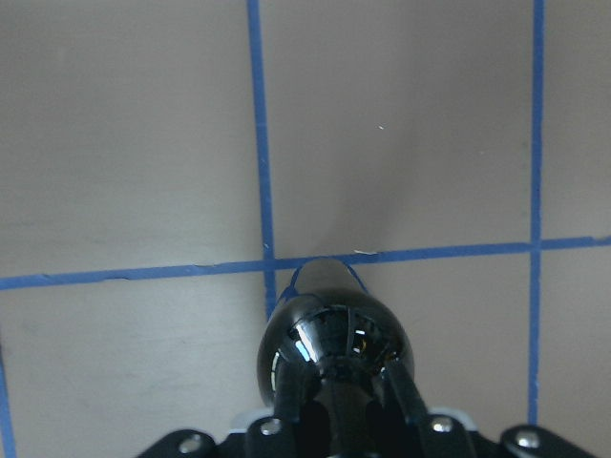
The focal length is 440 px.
* **camera-to-spot at (81, 88) distance:** 36.5 centimeters
* **3D distance between the spot at (332, 250) and the spot at (4, 347):** 30.0 centimeters
* **the spot at (471, 396) camera distance:** 41.5 centimeters
* **the spot at (157, 247) distance to camera:** 38.3 centimeters
* **camera depth of the spot at (4, 347):** 38.5 centimeters
* **camera range to the spot at (332, 250):** 39.2 centimeters
